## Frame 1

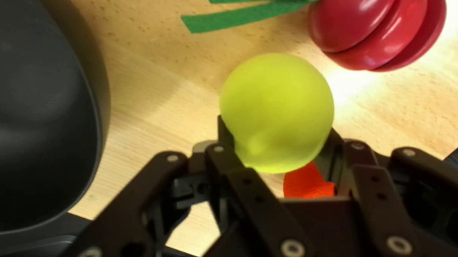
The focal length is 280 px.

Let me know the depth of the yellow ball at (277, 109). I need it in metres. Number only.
0.135

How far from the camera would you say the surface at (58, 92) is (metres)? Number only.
0.194

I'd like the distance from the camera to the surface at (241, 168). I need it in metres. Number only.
0.101

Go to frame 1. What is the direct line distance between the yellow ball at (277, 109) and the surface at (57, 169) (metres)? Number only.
0.157

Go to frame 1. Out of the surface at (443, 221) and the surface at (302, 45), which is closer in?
surface at (443, 221)

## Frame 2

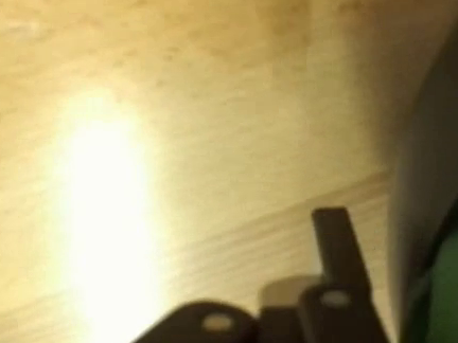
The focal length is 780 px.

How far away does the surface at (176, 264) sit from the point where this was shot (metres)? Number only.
0.210

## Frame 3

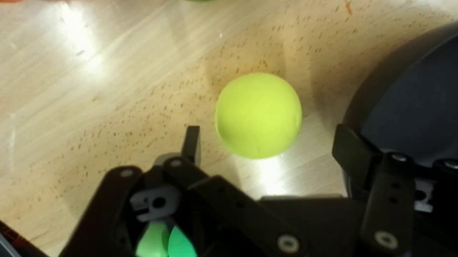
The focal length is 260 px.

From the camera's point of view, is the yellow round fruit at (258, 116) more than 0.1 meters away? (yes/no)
Yes

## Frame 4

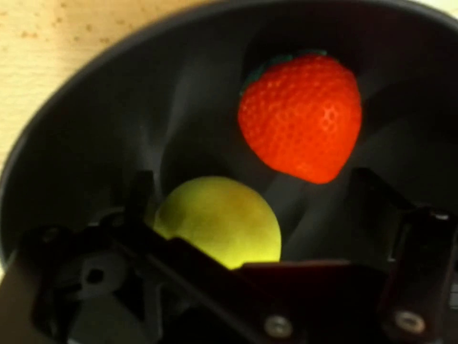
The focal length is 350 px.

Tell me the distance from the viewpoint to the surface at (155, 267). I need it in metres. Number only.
0.088

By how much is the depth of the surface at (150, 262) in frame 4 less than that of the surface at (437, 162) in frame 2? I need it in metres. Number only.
0.049

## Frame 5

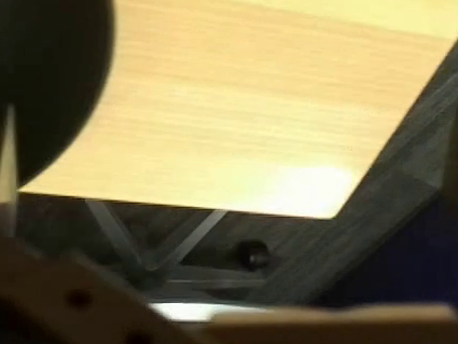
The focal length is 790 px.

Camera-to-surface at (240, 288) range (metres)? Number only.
1.970

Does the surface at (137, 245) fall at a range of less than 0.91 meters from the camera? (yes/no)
No

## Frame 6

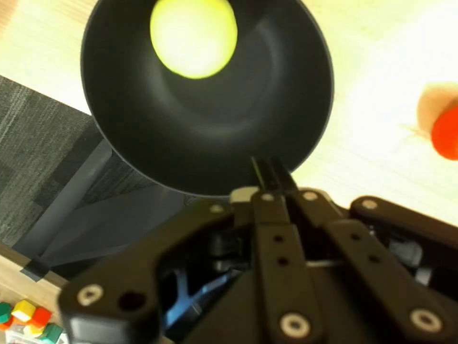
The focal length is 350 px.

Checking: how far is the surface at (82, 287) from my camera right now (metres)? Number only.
0.084

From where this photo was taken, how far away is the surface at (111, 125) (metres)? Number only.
0.263

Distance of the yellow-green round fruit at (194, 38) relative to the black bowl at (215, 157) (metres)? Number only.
0.106

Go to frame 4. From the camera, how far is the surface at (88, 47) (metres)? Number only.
0.133

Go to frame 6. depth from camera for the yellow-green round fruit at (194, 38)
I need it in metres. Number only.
0.218

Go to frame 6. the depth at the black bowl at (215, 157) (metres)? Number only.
0.296

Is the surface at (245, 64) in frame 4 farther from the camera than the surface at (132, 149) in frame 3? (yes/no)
No

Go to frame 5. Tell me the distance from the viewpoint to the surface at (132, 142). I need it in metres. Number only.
0.367

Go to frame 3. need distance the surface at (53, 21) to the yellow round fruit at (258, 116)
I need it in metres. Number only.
0.159

